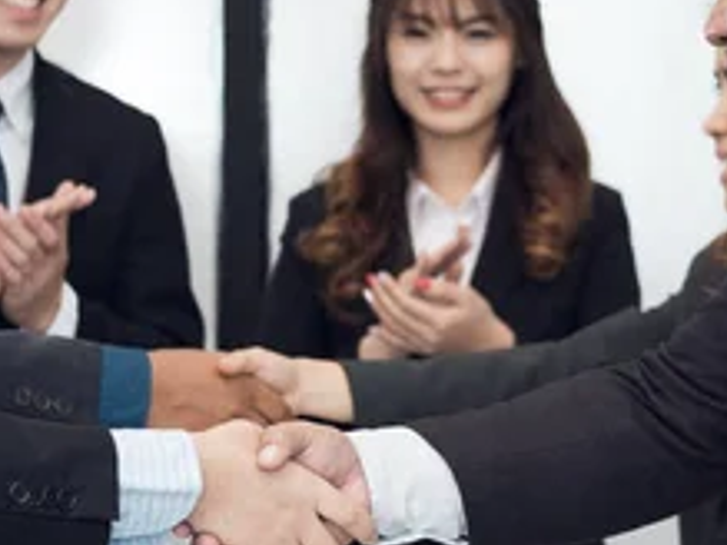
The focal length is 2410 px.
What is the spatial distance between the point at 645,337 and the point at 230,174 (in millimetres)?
1589

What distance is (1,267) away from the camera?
11.4 ft

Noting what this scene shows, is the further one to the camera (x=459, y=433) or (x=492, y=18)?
(x=492, y=18)

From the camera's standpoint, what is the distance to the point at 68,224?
376cm

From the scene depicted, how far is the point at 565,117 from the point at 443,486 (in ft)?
4.73

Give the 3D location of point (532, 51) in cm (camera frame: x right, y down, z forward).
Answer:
(27, -35, 384)

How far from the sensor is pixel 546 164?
3790 millimetres

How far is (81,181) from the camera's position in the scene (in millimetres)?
3857

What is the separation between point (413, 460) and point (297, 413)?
74cm

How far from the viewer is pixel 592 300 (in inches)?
146

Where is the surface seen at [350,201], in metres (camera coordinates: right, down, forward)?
(-0.02, -0.11, 3.76)

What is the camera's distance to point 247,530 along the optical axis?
260 cm

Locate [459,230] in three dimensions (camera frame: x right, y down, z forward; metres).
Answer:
(0.14, -0.06, 3.54)

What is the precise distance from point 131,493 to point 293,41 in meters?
2.41

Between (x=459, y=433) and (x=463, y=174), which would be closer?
(x=459, y=433)

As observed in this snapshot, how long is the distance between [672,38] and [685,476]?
2372mm

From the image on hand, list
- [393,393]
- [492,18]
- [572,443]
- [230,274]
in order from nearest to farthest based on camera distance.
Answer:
[572,443], [393,393], [492,18], [230,274]

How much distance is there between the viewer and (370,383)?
320 centimetres

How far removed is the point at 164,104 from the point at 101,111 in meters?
0.79

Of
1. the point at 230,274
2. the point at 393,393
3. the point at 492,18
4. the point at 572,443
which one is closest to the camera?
the point at 572,443

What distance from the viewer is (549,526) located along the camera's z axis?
2453 millimetres

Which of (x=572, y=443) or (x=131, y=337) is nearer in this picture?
(x=572, y=443)

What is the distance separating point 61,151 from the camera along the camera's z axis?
12.7ft
